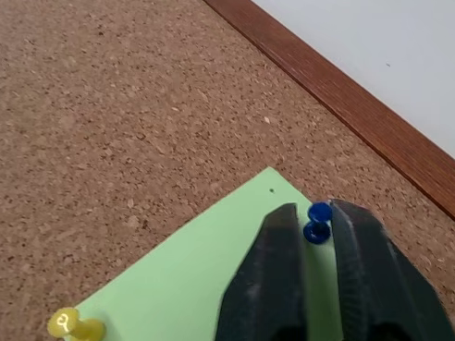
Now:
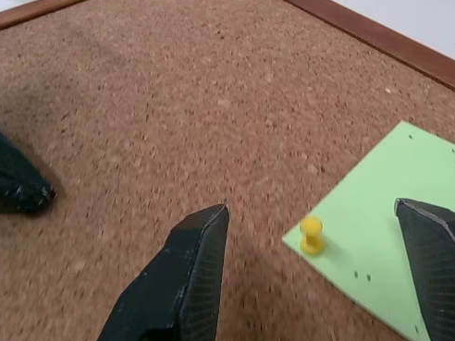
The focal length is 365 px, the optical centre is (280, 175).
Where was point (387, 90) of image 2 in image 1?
[267, 119]
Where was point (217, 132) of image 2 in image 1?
[42, 161]
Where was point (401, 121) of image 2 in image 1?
[268, 165]
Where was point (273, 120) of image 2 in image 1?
[114, 150]
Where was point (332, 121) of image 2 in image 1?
[182, 157]
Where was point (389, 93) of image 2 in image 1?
[267, 124]
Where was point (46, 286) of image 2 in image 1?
out of view
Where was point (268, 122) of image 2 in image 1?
[107, 152]
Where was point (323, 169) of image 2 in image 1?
[145, 224]
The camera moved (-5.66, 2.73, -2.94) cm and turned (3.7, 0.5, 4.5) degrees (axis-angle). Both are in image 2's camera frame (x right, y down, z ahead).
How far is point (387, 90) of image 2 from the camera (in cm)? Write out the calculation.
In image 1: (267, 119)
Lens distortion: small
With the camera's turn undone = (267, 119) rotated by (-3.7, -0.5, -4.5) degrees = (261, 144)
Disparity in x = 261 − 387 = -126 px
Pixels from centre = 261 − 280 = -19 px
Depth = (focal length × move right − pixels from centre × move ahead) ÷ disparity = (365 × (-5.66) − (-19) × (-2.94)) ÷ (-126) = (-2065.9 − 55.86) ÷ (-126) = -2121.76 ÷ (-126) = 16.8 cm
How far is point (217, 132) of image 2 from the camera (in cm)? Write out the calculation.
In image 1: (42, 161)
Lens distortion: small
With the camera's turn undone = (42, 161) rotated by (-3.7, -0.5, -4.5) degrees = (38, 204)
Disparity in x = 38 − 217 = -179 px
Pixels from centre = 38 − 280 = -242 px
Depth = (focal length × move right − pixels from centre × move ahead) ÷ disparity = (365 × (-5.66) − (-242) × (-2.94)) ÷ (-179) = (-2065.9 − 711.48) ÷ (-179) = -2777.38 ÷ (-179) = 15.5 cm
